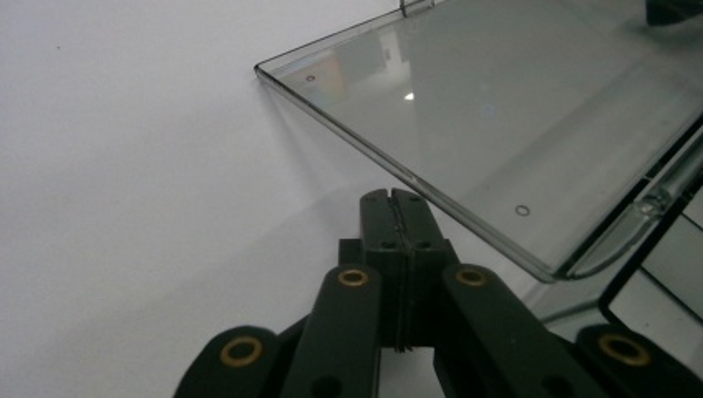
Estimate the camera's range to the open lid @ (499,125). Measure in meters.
0.145
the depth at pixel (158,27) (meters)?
0.147
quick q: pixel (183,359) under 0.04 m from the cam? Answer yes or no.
no
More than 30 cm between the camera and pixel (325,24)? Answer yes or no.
no
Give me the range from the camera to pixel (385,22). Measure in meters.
0.168
